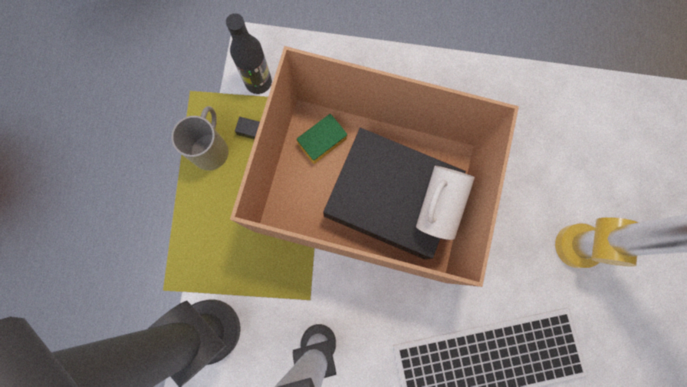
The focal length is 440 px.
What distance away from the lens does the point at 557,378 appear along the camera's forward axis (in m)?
0.85

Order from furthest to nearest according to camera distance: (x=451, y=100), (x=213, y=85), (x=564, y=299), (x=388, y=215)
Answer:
(x=213, y=85) → (x=564, y=299) → (x=388, y=215) → (x=451, y=100)

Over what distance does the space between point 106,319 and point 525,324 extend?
1.35m

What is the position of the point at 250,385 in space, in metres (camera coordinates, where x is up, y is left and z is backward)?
(-0.367, 0.179, -0.845)

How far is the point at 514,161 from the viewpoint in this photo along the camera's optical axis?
36.81 inches

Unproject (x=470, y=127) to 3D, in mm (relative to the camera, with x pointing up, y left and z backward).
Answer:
(127, -243, -843)

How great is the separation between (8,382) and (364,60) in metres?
0.84

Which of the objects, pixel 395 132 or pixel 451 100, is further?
pixel 395 132

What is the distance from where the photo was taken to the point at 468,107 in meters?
0.76

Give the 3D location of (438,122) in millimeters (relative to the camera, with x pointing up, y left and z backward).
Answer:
(139, -187, -861)

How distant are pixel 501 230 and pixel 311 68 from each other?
1.646 feet

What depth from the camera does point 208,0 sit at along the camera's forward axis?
1730 millimetres

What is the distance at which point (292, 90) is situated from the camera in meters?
0.87

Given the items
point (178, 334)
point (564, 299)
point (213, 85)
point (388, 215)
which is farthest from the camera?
point (213, 85)

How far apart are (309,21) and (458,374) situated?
4.565ft

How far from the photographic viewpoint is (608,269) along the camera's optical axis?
900mm

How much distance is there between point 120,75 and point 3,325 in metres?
1.60

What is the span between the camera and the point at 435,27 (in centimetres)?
173.3

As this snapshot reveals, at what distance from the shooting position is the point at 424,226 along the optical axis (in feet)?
2.52

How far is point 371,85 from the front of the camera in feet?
2.56

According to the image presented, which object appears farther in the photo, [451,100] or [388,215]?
[388,215]

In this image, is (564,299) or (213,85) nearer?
(564,299)

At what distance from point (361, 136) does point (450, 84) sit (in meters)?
0.26
